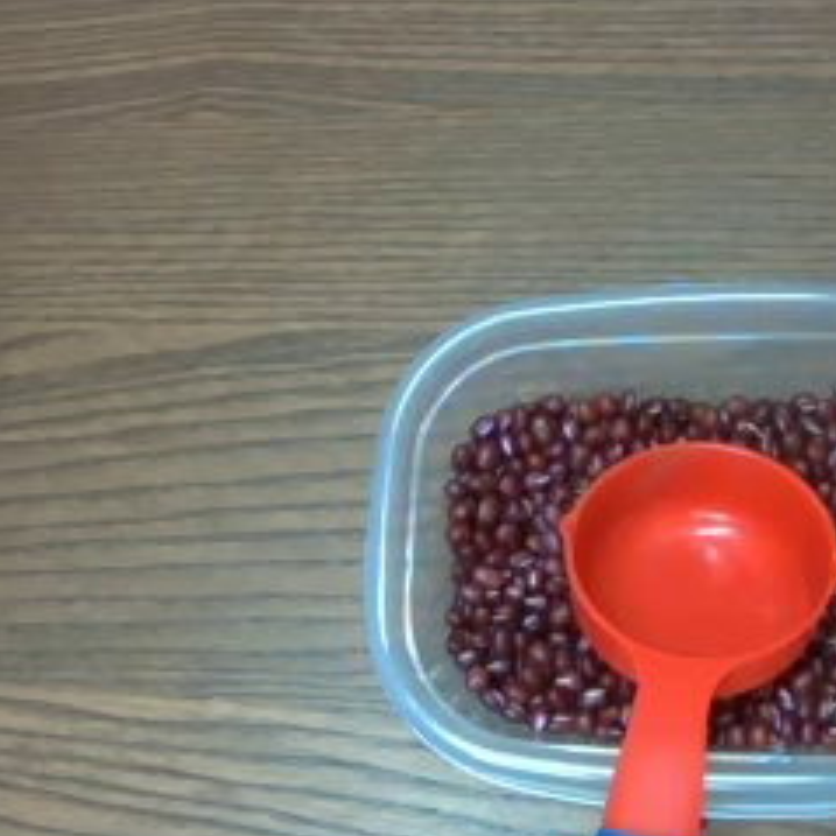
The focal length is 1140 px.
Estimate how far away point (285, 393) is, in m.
0.366
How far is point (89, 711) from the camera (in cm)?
35.2
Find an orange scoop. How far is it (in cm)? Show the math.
Position in the image: (708, 561)
Opposite edges: (569, 575), (761, 684)
Size in pixels = sqrt((761 - 569)^2 + (684 - 575)^2) = 221 px
Physical size ≈ 5.4 cm
Distance = focal length * physical size / size in pixels = 1140 * 5.4 / 221 = 27.9 cm
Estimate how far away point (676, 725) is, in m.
0.248
